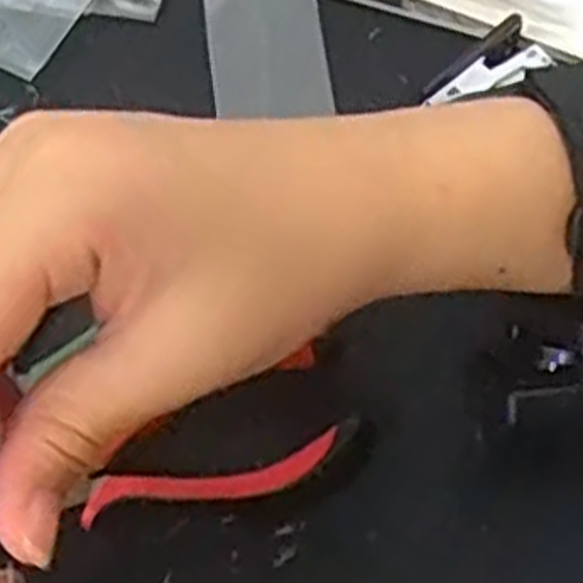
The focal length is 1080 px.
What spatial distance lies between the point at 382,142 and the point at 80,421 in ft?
0.32

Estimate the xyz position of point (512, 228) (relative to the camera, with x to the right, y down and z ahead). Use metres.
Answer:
(0.055, -0.015, 0.266)

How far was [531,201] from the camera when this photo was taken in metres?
0.26

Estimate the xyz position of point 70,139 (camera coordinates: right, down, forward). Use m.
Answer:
(-0.046, -0.032, 0.226)

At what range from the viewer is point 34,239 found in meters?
0.22

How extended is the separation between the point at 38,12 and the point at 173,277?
18.9 centimetres

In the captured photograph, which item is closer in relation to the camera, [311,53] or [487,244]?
[487,244]

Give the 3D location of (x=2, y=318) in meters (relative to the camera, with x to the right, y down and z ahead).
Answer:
(-0.057, 0.005, 0.220)

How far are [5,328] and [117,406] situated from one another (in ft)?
0.11

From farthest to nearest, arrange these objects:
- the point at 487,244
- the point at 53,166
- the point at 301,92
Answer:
the point at 301,92, the point at 487,244, the point at 53,166

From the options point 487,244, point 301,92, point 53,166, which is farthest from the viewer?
point 301,92

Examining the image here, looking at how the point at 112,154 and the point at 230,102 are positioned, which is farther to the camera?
the point at 230,102

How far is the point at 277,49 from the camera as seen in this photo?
0.37 meters

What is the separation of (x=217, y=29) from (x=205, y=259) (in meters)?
0.16

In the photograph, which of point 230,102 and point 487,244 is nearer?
point 487,244

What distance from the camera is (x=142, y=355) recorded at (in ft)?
0.80

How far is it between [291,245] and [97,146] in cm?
5.1

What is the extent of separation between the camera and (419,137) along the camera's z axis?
266 millimetres

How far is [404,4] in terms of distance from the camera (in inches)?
15.35

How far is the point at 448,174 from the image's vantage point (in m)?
0.26

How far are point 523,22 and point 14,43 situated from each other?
0.18m

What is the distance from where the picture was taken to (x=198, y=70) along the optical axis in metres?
0.38

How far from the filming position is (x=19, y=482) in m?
0.23
